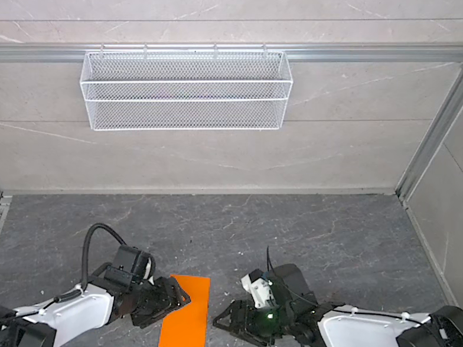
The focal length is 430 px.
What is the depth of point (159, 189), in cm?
127.5
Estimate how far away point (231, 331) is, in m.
0.830
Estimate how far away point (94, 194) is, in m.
1.232
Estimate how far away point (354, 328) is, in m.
0.619
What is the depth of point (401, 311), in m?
0.996
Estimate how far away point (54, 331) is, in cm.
50.1
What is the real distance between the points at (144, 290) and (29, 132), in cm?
56.6
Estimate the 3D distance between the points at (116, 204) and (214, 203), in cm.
27.7
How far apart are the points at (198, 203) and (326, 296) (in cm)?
42.1
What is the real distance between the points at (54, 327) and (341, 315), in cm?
42.5
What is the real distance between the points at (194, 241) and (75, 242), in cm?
31.1
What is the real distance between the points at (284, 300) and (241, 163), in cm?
53.0
